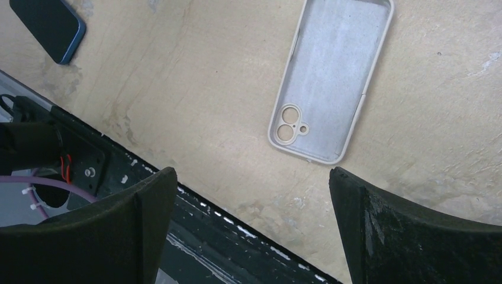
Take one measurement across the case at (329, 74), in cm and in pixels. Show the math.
True size ~ 7.8 cm
Endpoints: (286, 61), (368, 86)
Size in pixels = sqrt((368 - 286)**2 + (86 - 61)**2) = 86 px
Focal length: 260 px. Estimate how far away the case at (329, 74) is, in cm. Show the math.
Depth = focal length * true size / size in pixels = 260 * 7.8 / 86 = 23.6 cm
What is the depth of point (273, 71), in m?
0.257
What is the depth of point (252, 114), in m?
0.269
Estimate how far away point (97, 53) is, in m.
0.337
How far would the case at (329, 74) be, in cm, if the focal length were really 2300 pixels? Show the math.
Depth = focal length * true size / size in pixels = 2300 * 7.8 / 86 = 208.6 cm
